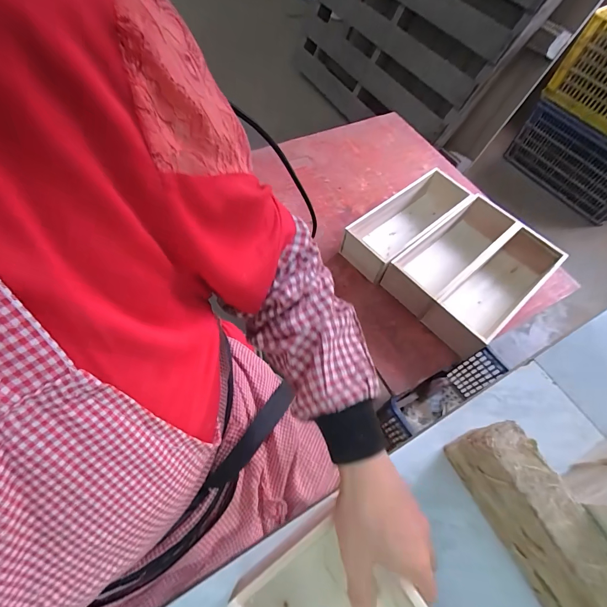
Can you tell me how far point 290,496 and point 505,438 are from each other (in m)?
0.25

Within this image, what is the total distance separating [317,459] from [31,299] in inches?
15.66

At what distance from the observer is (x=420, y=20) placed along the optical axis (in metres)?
1.23

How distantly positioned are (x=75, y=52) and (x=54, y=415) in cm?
14.0

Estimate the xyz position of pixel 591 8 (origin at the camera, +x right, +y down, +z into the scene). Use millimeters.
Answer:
(1039, -1065, 1212)

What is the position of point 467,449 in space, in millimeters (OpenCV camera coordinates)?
(174, 155, 358)

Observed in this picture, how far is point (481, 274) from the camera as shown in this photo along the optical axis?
0.84 meters

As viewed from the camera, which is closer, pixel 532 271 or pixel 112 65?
pixel 112 65

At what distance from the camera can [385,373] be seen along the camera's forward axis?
2.305ft

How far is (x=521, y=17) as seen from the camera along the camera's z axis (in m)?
1.09

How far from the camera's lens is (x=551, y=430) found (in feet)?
1.41

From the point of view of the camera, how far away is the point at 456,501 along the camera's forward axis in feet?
1.26

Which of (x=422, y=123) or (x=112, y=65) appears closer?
(x=112, y=65)

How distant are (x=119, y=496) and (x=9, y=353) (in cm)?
9.4

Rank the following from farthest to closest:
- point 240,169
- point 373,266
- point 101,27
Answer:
point 373,266
point 240,169
point 101,27

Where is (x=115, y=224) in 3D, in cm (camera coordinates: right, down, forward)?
(-8.3, -3.4, 14.7)

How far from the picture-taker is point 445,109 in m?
1.37

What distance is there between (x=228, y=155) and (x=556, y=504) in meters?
0.39

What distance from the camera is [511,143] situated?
5.356ft

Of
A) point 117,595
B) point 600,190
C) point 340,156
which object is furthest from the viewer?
point 600,190

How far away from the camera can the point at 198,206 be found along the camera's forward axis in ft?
0.60

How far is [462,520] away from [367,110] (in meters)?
1.80

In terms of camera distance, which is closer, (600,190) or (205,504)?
(205,504)
